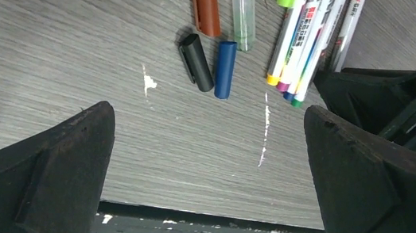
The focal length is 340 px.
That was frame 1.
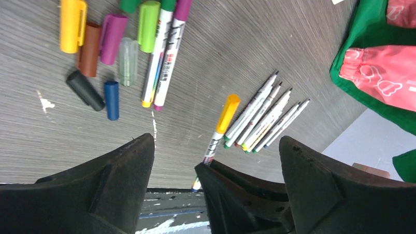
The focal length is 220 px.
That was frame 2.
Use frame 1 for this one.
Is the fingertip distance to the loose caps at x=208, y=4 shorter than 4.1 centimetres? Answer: no
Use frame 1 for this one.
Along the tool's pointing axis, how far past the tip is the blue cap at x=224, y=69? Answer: 6.4 centimetres
